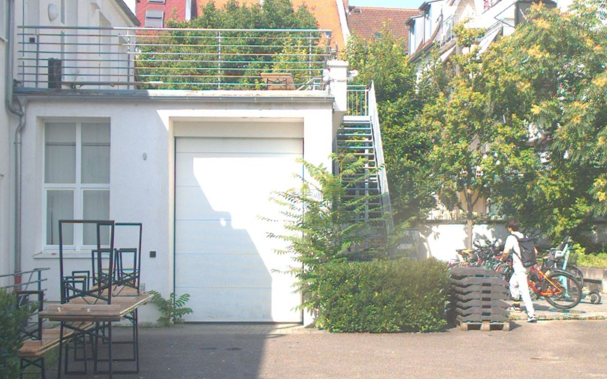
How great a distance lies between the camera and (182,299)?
15369mm

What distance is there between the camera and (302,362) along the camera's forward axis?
9.79 meters

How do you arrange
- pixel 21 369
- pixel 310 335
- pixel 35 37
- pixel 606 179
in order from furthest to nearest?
pixel 606 179 > pixel 35 37 > pixel 310 335 > pixel 21 369

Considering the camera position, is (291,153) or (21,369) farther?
(291,153)

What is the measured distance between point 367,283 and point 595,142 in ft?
35.3

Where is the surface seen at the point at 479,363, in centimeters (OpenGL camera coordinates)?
(215, -203, -990)

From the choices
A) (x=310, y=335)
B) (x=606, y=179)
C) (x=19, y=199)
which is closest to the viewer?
(x=310, y=335)

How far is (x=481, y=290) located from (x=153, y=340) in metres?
5.26

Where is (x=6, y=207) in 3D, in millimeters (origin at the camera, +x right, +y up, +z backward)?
(-5197, -312, -14473)

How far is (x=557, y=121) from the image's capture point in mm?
23802

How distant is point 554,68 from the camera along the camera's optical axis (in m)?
21.3

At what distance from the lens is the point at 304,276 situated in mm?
14408

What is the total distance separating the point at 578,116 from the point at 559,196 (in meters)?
2.24

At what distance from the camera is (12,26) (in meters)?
14.6

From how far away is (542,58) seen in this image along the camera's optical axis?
69.7 ft

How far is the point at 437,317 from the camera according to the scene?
42.5ft

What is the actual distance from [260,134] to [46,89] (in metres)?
4.97

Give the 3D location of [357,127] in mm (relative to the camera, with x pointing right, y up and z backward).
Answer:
(1738, 1887, -26308)

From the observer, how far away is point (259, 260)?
50.9ft

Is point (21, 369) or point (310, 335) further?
point (310, 335)

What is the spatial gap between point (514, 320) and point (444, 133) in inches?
373

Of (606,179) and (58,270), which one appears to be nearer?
(58,270)

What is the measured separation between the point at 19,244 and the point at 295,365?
721 centimetres
